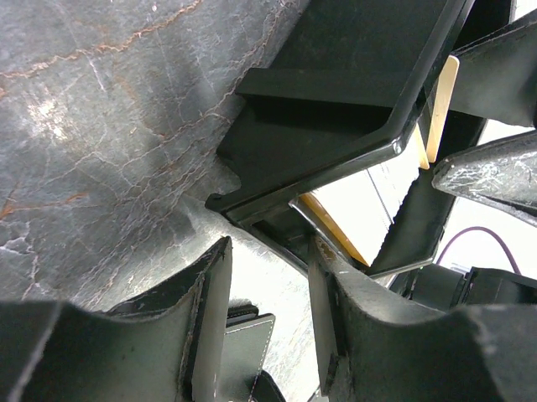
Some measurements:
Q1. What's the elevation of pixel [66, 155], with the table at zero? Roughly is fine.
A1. 0 in

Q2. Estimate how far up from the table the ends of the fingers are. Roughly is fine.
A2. 1 in

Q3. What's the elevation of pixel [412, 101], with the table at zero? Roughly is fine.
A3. 3 in

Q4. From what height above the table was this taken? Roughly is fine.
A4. 4 in

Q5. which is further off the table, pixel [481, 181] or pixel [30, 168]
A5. Pixel [481, 181]

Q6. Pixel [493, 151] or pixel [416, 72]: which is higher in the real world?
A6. Pixel [493, 151]

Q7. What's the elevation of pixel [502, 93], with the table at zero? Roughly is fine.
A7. 4 in

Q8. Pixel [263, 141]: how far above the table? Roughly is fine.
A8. 1 in

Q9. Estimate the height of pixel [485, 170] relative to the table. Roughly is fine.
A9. 4 in

